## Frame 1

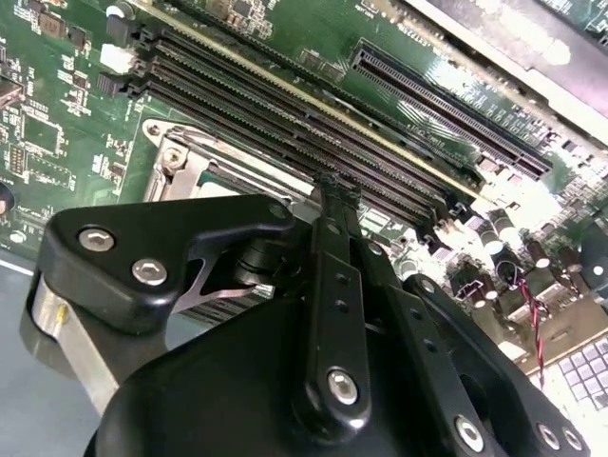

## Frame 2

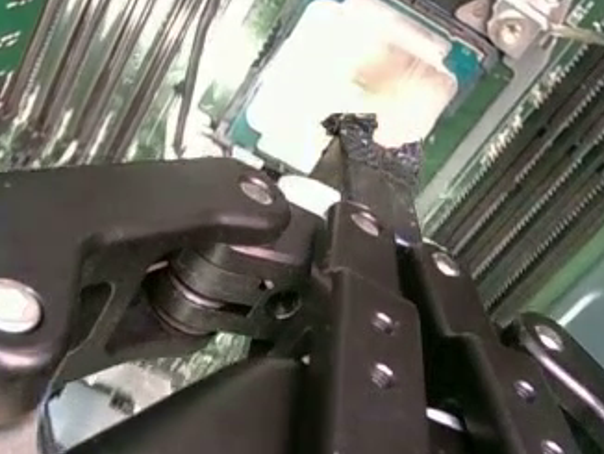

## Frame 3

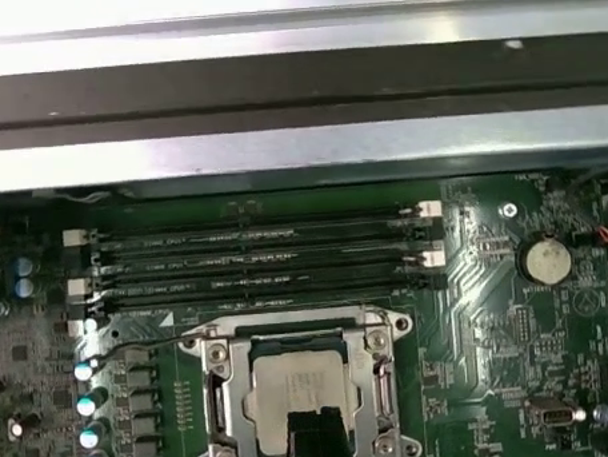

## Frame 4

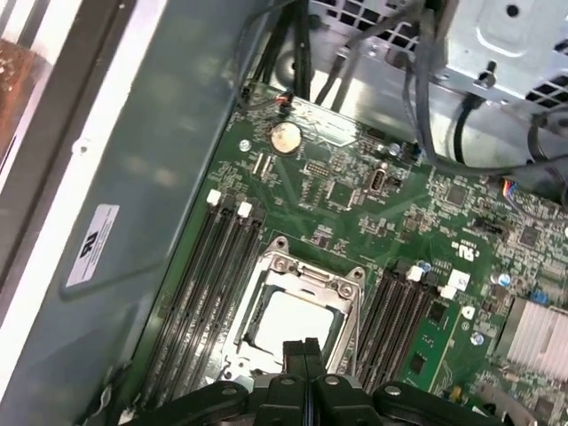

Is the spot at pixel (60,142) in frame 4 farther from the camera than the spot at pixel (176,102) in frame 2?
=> no
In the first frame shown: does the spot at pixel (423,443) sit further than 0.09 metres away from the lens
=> no
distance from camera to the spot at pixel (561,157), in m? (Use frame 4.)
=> 0.221
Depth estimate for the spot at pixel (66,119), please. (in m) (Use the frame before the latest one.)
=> 0.082
